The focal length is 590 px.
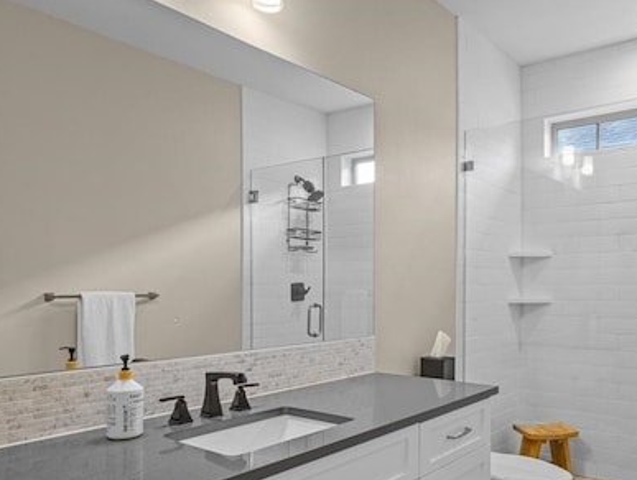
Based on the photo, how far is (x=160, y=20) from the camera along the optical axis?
5.78 feet

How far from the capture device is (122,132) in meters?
1.66

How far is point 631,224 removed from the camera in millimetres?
3039

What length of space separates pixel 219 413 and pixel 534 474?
1460mm

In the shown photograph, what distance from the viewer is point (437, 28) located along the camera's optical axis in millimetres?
3017

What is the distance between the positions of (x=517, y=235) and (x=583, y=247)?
15.9 inches

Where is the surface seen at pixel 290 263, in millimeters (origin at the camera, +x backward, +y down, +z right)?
(-2097, 88, -94)

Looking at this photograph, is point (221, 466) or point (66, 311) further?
point (66, 311)

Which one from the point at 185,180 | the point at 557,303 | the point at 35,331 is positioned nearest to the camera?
the point at 35,331

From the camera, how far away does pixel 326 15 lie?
7.68 feet

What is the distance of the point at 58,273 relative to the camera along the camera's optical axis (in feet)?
4.93

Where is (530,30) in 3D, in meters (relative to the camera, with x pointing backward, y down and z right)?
(-3.29, -1.17, 1.20)

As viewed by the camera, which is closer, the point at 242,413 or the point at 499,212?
the point at 242,413

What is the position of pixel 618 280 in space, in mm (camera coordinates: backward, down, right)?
(-3062, 220, 1649)

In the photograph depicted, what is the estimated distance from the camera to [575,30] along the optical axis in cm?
325

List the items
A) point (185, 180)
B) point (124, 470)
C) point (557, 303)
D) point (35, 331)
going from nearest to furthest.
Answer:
1. point (124, 470)
2. point (35, 331)
3. point (185, 180)
4. point (557, 303)

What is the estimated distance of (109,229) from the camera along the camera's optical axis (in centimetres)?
161

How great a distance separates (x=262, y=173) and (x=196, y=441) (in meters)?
0.90

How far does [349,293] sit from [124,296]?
0.97m

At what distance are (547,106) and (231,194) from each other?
99.9 inches

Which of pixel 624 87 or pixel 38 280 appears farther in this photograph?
pixel 624 87

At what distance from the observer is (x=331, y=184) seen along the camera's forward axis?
2.31 m

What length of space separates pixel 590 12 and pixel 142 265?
2669 millimetres
